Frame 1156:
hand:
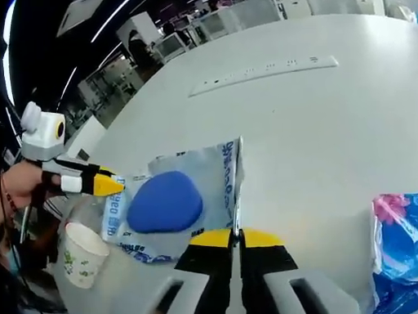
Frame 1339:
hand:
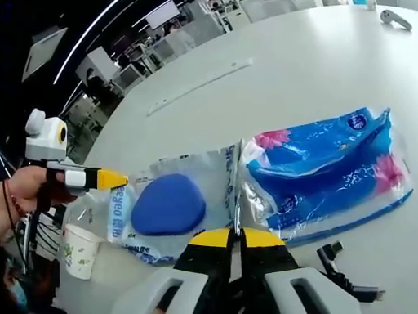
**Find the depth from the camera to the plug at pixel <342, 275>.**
Approximately 6.2cm

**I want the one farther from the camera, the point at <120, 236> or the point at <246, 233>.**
The point at <120, 236>

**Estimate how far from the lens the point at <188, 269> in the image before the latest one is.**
Approximately 6.6cm

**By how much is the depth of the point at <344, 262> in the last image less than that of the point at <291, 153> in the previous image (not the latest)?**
7.6cm

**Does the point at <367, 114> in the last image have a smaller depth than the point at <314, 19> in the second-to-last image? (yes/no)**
Yes

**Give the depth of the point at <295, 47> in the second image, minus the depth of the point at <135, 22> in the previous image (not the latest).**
-324.8cm

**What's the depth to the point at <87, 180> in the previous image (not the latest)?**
Approximately 19.0cm

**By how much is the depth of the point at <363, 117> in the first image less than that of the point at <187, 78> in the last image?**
34.2cm

